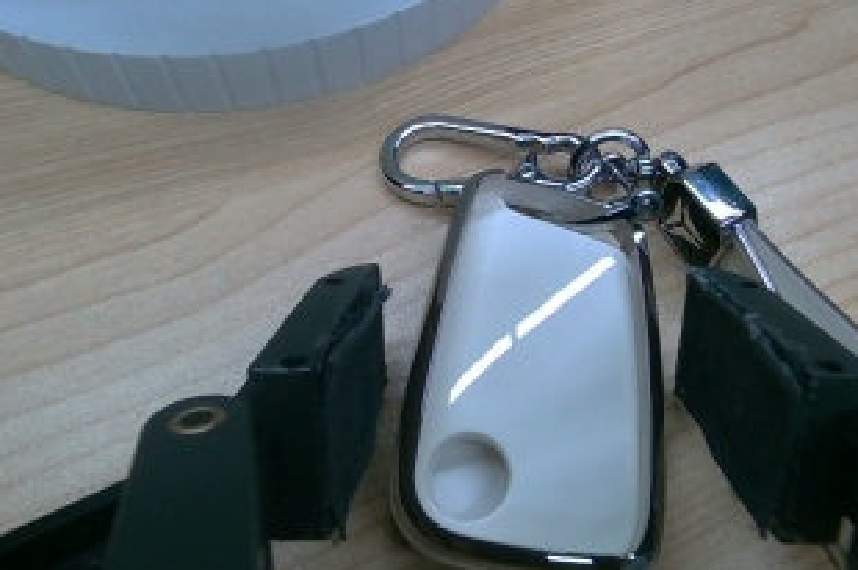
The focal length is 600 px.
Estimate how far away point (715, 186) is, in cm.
11.1
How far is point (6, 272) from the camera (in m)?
0.11
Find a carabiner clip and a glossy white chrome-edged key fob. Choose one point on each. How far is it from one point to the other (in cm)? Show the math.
Carabiner clip: pixel (527, 145), depth ≈ 12.8 cm
Glossy white chrome-edged key fob: pixel (527, 496), depth ≈ 8.7 cm
Offset across the image ≈ 6.0 cm
Depth offset = 12.8 - 8.7 = 4.1 cm
Total distance = sqrt(offset across the image^2 + depth offset^2) = sqrt(6.0^2 + 4.1^2) = 7.3 cm
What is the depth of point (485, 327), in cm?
10.0
